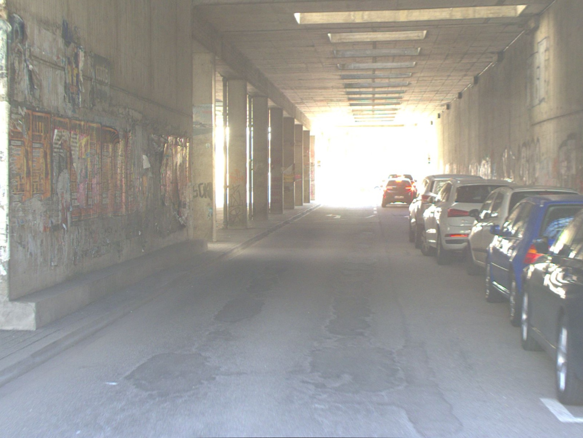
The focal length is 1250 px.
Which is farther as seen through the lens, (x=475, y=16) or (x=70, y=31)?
(x=475, y=16)

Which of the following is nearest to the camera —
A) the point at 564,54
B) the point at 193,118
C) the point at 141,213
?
the point at 141,213

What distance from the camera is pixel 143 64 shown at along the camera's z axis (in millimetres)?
18035

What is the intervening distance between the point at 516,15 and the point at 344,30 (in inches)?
158

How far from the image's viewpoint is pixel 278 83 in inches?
1625

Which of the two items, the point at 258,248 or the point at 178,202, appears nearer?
the point at 178,202

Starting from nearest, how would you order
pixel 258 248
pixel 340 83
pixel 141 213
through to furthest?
pixel 141 213 < pixel 258 248 < pixel 340 83

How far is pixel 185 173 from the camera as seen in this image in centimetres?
2209

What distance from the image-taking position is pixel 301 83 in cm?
4473

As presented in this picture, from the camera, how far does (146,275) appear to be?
55.8 ft

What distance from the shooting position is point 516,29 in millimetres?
29318

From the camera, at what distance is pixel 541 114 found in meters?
28.5

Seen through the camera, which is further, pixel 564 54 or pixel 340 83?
pixel 340 83

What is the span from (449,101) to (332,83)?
1331 centimetres

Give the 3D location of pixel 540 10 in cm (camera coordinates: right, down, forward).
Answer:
(522, -433, 2616)

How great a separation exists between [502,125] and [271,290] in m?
22.2

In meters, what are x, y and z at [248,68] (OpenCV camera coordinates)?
(-1.12, -3.84, 32.15)

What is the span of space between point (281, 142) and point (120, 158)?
32424mm

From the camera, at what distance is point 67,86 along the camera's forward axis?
44.8ft

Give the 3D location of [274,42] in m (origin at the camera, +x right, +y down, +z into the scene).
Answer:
(-0.42, -4.30, 30.75)

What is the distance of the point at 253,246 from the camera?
2756 centimetres

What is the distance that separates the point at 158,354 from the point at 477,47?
2348 cm

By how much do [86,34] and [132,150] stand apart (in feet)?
9.84
